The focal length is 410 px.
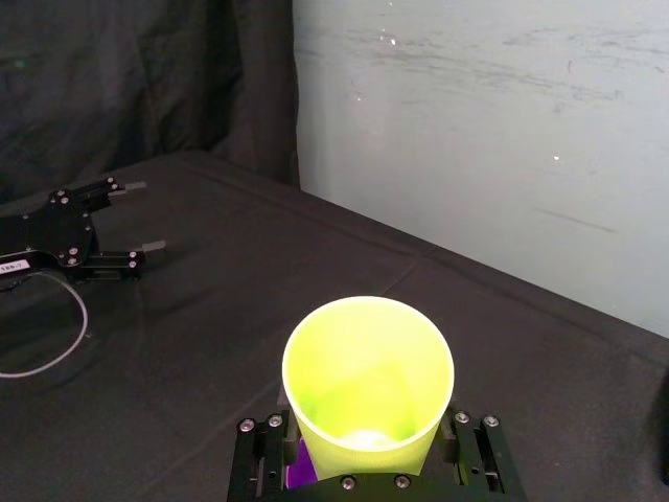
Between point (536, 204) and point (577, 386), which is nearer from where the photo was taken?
point (577, 386)

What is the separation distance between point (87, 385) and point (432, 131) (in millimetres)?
656

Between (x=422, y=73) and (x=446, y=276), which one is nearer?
(x=446, y=276)

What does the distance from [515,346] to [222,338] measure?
10.80 inches

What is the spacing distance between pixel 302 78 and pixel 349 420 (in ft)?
2.910

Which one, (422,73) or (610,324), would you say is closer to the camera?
(610,324)

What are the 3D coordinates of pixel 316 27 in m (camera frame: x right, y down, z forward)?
(-0.046, -0.471, 0.838)

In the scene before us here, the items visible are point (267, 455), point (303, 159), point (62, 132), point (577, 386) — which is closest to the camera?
point (267, 455)

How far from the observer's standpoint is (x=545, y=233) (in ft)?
2.244

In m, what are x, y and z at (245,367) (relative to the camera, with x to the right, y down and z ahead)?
(-0.083, 0.098, 0.365)

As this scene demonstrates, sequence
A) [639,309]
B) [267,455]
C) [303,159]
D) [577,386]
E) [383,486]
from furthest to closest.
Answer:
[303,159]
[639,309]
[577,386]
[267,455]
[383,486]

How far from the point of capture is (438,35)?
66.8 cm

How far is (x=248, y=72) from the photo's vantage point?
2.618 feet

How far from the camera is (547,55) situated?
571 millimetres

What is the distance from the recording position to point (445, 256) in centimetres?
49.0

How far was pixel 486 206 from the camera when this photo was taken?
741mm

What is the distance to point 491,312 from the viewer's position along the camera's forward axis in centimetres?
41.1

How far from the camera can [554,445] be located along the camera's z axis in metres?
0.295

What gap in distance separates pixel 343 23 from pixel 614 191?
0.565 metres

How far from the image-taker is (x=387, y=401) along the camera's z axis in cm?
18.2

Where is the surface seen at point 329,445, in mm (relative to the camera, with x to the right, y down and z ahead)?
(-3, 61, 133)

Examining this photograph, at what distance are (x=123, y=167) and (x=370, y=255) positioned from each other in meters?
0.543

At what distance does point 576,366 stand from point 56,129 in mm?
803
